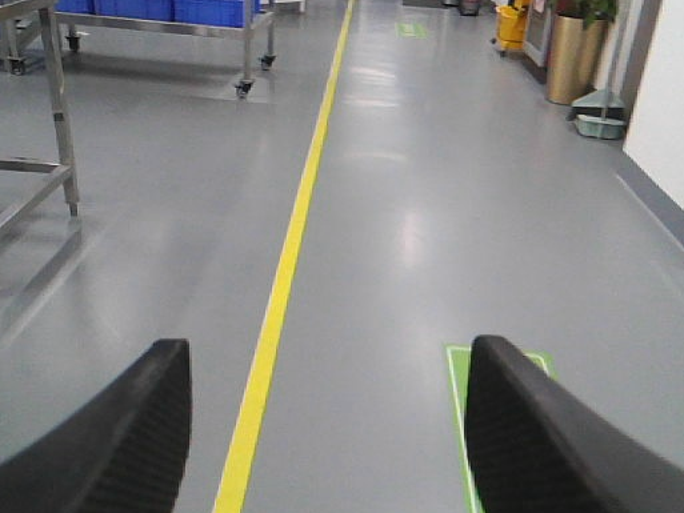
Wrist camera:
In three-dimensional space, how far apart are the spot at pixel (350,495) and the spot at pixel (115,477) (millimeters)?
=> Roughly 1421 millimeters in a straight line.
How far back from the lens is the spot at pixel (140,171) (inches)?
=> Maybe 112.9 inches.
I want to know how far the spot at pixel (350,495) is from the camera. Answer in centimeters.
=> Estimated at 141.9 centimeters.
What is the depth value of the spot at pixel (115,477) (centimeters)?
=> It's roughly 8.0 centimeters from the lens.
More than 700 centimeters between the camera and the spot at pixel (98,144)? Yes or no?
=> no
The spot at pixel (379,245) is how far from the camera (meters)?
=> Close to 2.415 meters.
